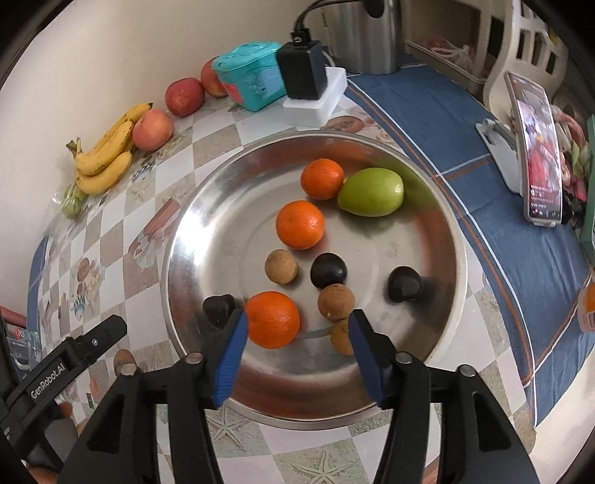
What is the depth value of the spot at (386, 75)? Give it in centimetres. Looks like 25.2 cm.
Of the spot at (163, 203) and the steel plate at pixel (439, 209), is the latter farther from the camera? No.
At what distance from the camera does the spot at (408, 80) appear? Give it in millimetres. Roughly 239 mm.
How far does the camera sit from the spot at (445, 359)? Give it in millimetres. 131 mm, roughly.
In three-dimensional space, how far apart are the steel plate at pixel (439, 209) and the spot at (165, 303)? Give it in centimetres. Looks like 22.1 cm.
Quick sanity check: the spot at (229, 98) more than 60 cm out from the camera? No.
